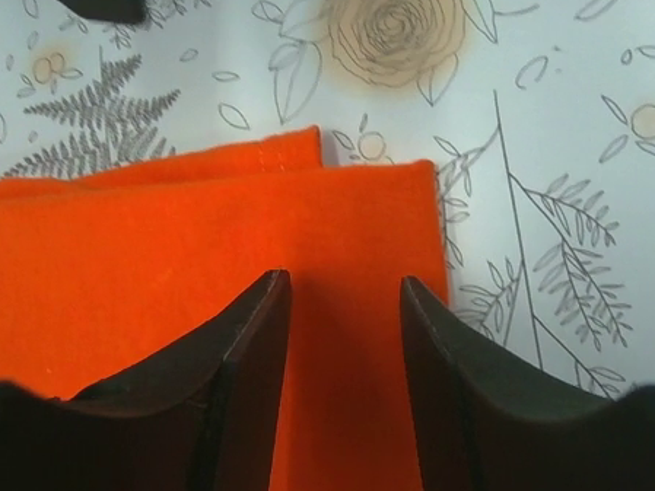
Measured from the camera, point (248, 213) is 158 millimetres away.
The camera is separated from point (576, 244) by 154 millimetres.
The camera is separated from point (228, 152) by 172 millimetres.
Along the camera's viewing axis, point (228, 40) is 180 millimetres out.
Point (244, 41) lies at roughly 179 millimetres from the camera.
